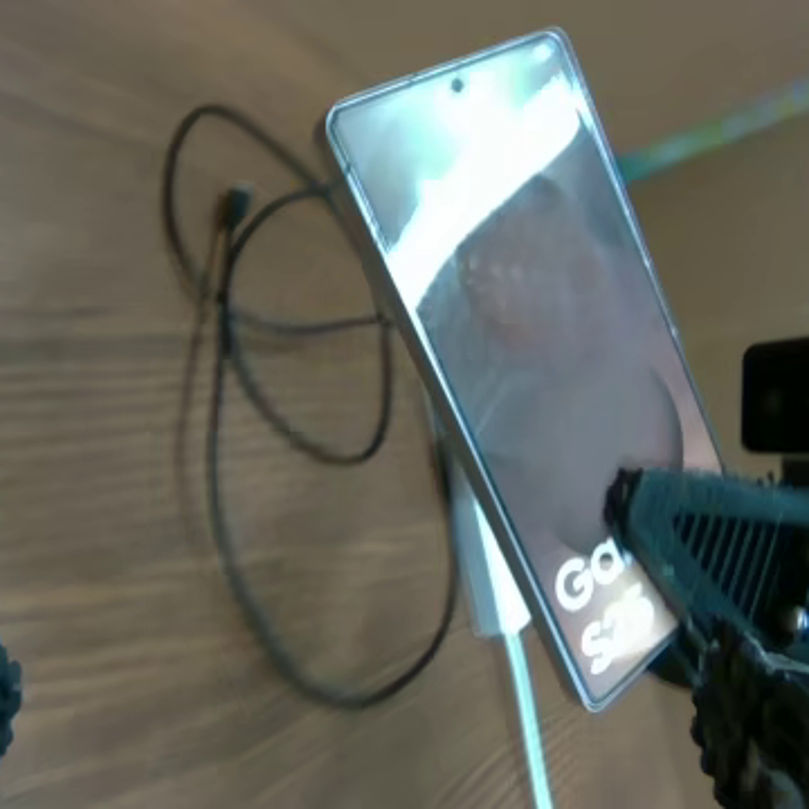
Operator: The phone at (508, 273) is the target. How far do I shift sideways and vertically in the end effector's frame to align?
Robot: right: 1.5 inches, then up: 0.8 inches
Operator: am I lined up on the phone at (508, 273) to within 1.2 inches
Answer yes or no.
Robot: no
